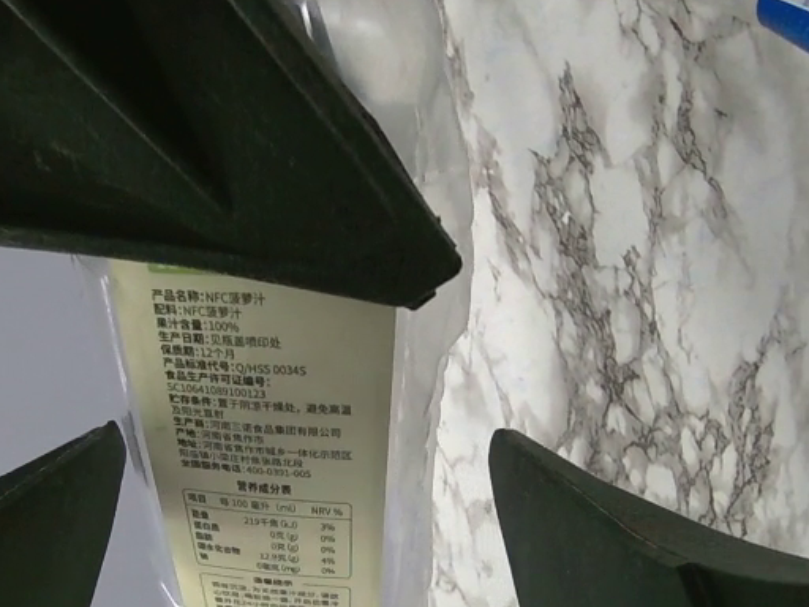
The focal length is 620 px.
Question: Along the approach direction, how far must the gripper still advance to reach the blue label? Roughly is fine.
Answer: Moving straight along its axis, the tool tip reaches the level of the blue label after 15 centimetres.

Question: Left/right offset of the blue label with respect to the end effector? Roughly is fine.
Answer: With respect to the gripper tips, the lateral displacement of the blue label is 16 centimetres to the right.

